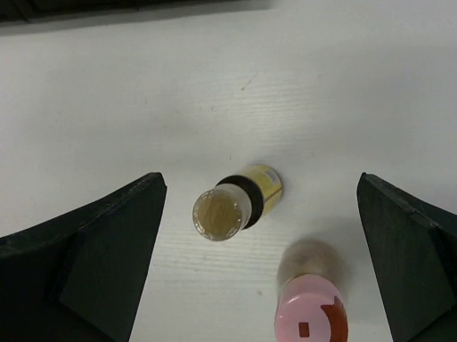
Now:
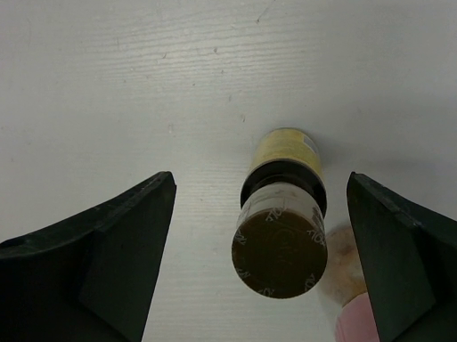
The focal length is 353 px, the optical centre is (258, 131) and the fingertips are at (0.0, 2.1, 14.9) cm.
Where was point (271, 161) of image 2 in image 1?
[233, 176]
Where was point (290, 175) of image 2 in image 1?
[243, 184]
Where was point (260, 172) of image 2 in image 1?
[225, 179]
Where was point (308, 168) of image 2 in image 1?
[257, 185]
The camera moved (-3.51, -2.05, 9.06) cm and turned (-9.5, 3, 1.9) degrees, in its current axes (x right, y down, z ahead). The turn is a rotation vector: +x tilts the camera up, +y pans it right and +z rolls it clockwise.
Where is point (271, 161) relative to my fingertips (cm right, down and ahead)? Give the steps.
Match in image 1: (233, 176)
Lens distortion: small
With the camera's turn undone = (233, 176) rotated by (9.5, -3, -1.9) degrees = (215, 118)
Parallax in x = 215 - 271 = -56 px
Pixels from centre = 215 - 258 = -43 px
Depth = (focal length * move right - pixels from centre * move ahead) / parallax = (353 * (-3.51) - (-43) * 9.06) / (-56) = (-1239.03 - (-389.58)) / (-56) = -849.45 / (-56) = 15.2 cm
Right of the camera = (x - centre x) * depth / focal length = (271 - 258) * 15.2 / 353 = 0.6 cm
Down from the camera = (y - centre y) * depth / focal length = (161 - 131) * 15.2 / 353 = 1.3 cm
From the fingertips = (right, down, depth) - fingertips = (0.6, 1.3, 15.2) - (0.0, 2.1, 14.9) = (0.6, -0.8, 0.3) cm
Would the fingertips close on that exact spot? maybe
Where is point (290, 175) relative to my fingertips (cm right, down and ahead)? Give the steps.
Match in image 1: (243, 184)
Lens distortion: small
With the camera's turn undone = (243, 184) rotated by (9.5, -3, -1.9) degrees = (225, 126)
Parallax in x = 225 - 290 = -65 px
Pixels from centre = 225 - 258 = -33 px
Depth = (focal length * move right - pixels from centre * move ahead) / parallax = (353 * (-3.51) - (-33) * 9.06) / (-65) = (-1239.03 - (-298.98)) / (-65) = -940.05 / (-65) = 14.5 cm
Right of the camera = (x - centre x) * depth / focal length = (290 - 258) * 14.5 / 353 = 1.3 cm
Down from the camera = (y - centre y) * depth / focal length = (175 - 131) * 14.5 / 353 = 1.8 cm
From the fingertips = (right, down, depth) - fingertips = (1.3, 1.8, 14.5) - (0.0, 2.1, 14.9) = (1.3, -0.3, -0.4) cm
Would the fingertips close on that exact spot? yes
